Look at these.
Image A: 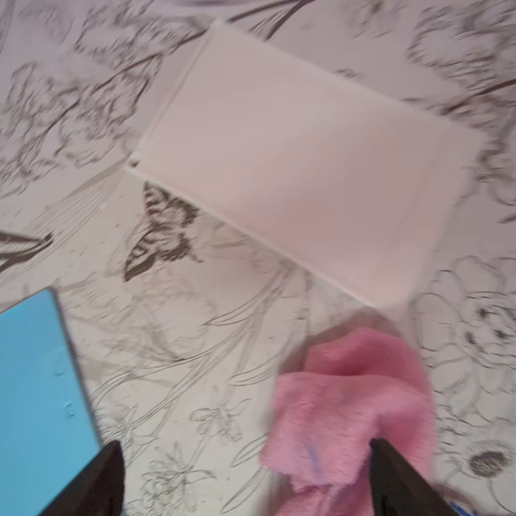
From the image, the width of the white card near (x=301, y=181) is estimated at 15 cm.
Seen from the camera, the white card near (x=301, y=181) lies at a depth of 26 cm.
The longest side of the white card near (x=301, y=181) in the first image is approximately 26 cm.
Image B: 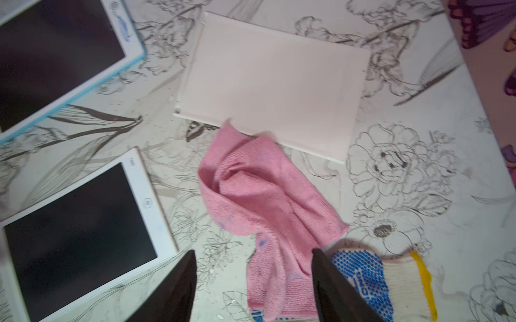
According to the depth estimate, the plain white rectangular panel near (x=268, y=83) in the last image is 26 cm from the camera.
